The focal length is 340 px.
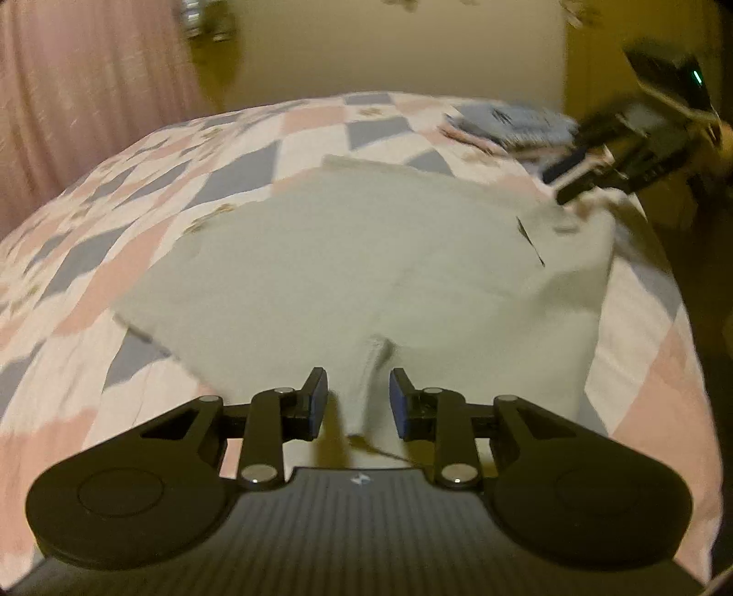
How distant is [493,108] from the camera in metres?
0.536

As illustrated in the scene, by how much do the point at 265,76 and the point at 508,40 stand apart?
56.10 inches

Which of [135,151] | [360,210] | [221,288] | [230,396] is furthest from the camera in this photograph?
[135,151]

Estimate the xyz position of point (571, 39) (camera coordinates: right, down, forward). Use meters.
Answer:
(0.903, -1.085, 0.940)

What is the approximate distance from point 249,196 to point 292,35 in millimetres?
1754

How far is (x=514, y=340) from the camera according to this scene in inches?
7.31

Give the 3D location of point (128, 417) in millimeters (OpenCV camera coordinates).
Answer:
(-162, 87, 188)

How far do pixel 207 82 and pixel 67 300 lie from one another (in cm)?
201.5

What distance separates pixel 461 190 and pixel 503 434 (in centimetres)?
31.2

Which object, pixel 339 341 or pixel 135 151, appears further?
pixel 135 151

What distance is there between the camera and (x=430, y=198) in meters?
0.339

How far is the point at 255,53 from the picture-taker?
1668 mm

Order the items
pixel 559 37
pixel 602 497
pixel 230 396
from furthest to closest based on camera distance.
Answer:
pixel 559 37 > pixel 230 396 > pixel 602 497

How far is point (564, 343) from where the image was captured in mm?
179

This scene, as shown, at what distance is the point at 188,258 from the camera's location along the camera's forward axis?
329 mm

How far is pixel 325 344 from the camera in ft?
0.670

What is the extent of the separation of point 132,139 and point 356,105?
1439 millimetres

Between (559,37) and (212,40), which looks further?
(212,40)

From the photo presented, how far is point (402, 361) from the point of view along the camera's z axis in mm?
185

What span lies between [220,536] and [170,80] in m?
2.186

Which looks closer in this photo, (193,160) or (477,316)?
(477,316)

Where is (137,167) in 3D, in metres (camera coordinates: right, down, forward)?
(-0.629, -0.355, 0.771)

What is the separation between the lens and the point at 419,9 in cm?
123.1
